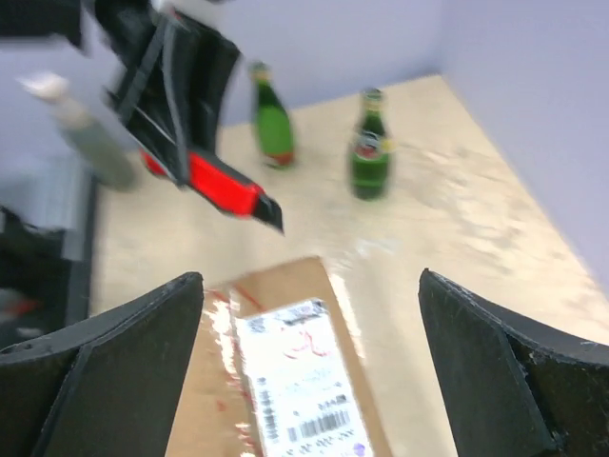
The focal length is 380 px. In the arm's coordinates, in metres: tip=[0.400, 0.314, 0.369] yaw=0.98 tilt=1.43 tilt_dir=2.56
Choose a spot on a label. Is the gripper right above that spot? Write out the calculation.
Label: at (307, 409)
Spot straight below the gripper: (318, 373)
Error right in the picture ≈ -0.008 m
Error up in the picture ≈ -0.027 m
Picture right, in the arm's axes = (cos(yaw), sin(yaw)) = (cos(0.98), sin(0.98)) = (0.557, 0.830)
Picture up, in the arm's axes = (-sin(yaw), cos(yaw)) = (-0.830, 0.557)
Move = error right × picture right + error up × picture up = -0.008 × (0.557, 0.830) + (-0.027) × (-0.830, 0.557) = (0.018, -0.022) m
Goal = tip + move = (0.400, 0.314) + (0.018, -0.022) = (0.418, 0.292) m
Length of the move = √(0.018² + (-0.022)²) = 0.028 m
Lined up (within 0.02 m)? 0.028 ≥ 0.02, so no
